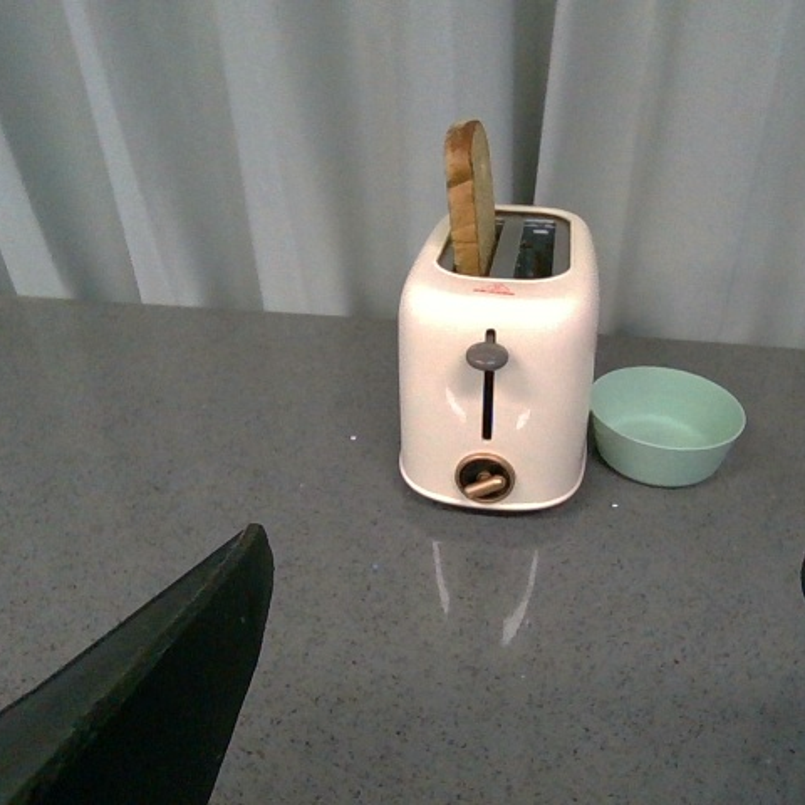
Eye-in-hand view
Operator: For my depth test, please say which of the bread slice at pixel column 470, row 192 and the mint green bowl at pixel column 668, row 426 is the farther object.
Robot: The mint green bowl is farther.
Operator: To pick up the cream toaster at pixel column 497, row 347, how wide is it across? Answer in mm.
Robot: Around 118 millimeters across.
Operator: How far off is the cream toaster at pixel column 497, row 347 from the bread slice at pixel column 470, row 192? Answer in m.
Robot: Somewhere around 0.11 meters.
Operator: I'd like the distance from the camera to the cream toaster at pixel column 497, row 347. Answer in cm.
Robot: About 37 centimeters.
